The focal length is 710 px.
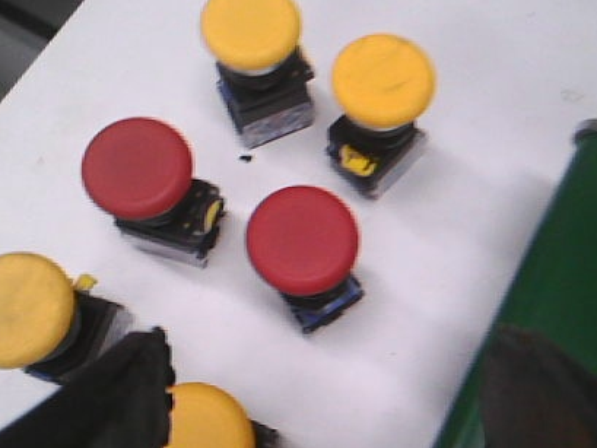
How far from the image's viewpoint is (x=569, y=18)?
0.344 metres

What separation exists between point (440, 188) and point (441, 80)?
5.5cm

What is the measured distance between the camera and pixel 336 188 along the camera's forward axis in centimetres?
32.1

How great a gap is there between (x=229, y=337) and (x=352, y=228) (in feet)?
0.302

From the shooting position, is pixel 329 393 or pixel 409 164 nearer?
pixel 329 393

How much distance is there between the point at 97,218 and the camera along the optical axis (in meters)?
0.323

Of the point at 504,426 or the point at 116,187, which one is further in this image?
the point at 116,187

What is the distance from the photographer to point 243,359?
29.8cm

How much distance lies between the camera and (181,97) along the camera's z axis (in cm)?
34.1

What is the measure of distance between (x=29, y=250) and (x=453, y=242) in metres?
0.185

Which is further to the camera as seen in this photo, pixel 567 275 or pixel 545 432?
pixel 567 275

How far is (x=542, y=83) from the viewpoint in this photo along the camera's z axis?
33.3 cm

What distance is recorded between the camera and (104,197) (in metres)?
0.245

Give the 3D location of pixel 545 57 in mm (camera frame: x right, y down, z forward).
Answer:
(118, -79, 337)

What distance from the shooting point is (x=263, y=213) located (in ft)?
0.789

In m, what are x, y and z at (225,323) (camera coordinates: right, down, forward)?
(-0.031, 0.042, 0.304)

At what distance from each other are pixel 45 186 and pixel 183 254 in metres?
0.080

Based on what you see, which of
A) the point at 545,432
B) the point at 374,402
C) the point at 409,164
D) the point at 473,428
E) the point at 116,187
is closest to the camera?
the point at 545,432

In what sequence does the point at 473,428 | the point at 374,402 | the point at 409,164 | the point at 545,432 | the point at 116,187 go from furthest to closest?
1. the point at 409,164
2. the point at 374,402
3. the point at 116,187
4. the point at 473,428
5. the point at 545,432

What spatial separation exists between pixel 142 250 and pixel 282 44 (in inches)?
4.44

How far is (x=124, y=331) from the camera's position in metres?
0.301

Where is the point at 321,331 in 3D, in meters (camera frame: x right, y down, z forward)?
(0.010, 0.045, 0.300)

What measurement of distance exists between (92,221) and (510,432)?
24.9 cm
